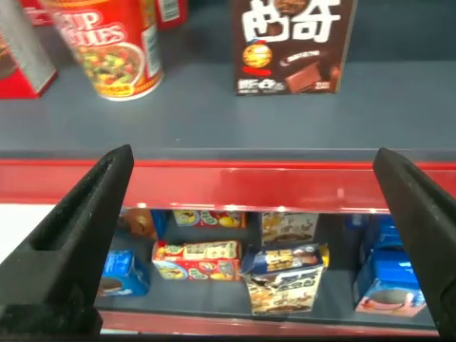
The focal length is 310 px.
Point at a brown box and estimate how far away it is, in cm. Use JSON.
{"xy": [291, 32], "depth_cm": 21.5}
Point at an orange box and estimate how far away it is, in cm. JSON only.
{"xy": [194, 261], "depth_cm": 47.6}
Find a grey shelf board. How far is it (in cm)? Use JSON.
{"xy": [432, 101], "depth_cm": 24.3}
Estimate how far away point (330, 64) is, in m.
0.23
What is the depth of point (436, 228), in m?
0.08
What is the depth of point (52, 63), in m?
0.32
